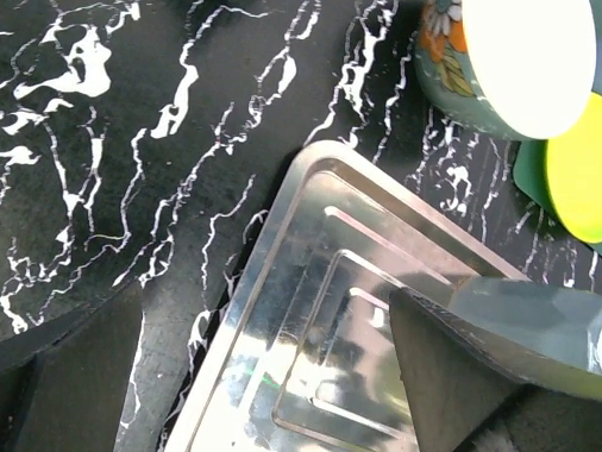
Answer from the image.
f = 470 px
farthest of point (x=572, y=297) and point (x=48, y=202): Point (x=572, y=297)
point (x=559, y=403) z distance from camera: 65 millimetres
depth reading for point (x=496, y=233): 433 millimetres
